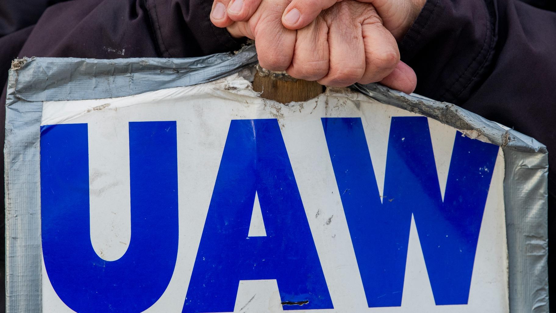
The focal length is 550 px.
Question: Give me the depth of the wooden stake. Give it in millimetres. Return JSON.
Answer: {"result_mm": 333}

